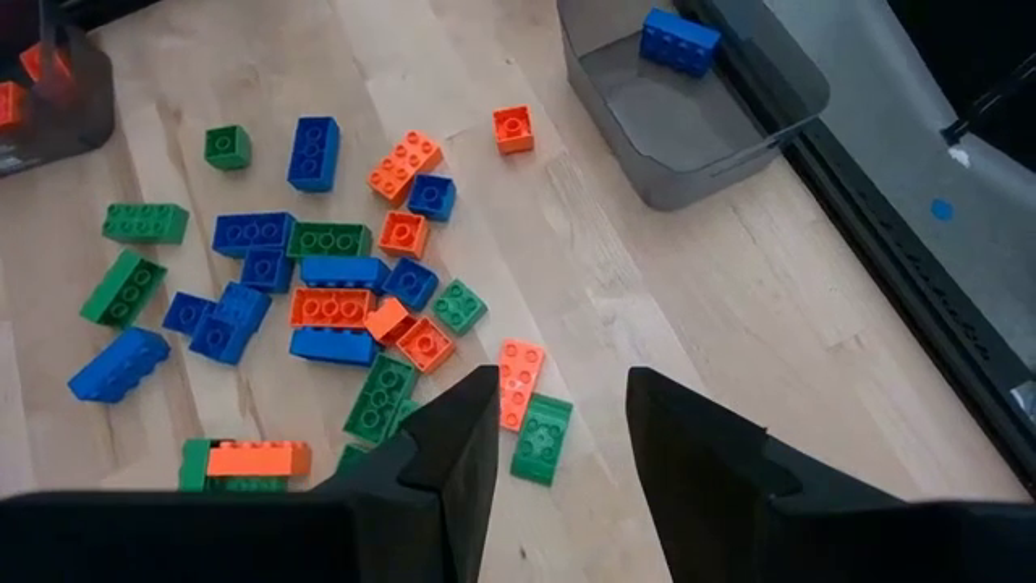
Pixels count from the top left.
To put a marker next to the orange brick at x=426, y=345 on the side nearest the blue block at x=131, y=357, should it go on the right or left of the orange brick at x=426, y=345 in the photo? left
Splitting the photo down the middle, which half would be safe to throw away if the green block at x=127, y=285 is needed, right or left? right
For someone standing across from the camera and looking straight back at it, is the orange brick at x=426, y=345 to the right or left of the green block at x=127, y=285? left
